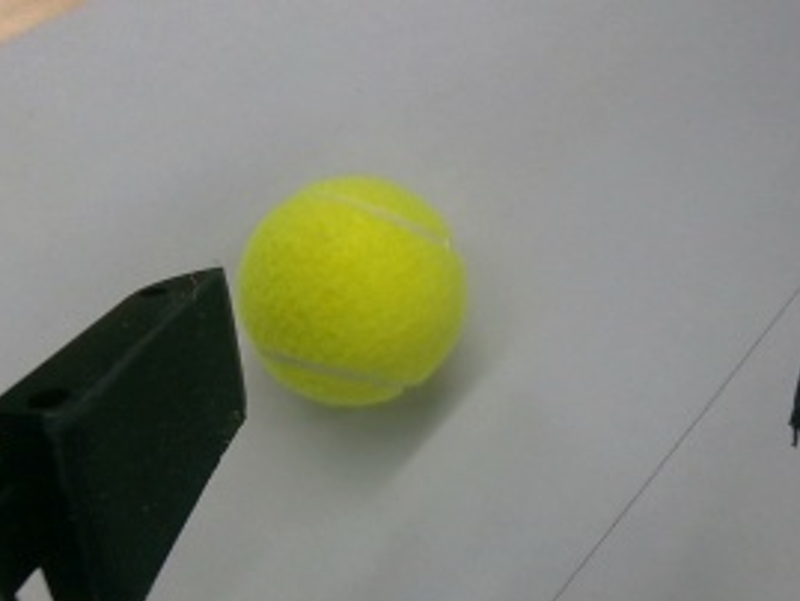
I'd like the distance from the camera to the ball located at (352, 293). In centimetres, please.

Roughly 16.1 centimetres.

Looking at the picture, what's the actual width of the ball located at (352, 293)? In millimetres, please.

61 millimetres

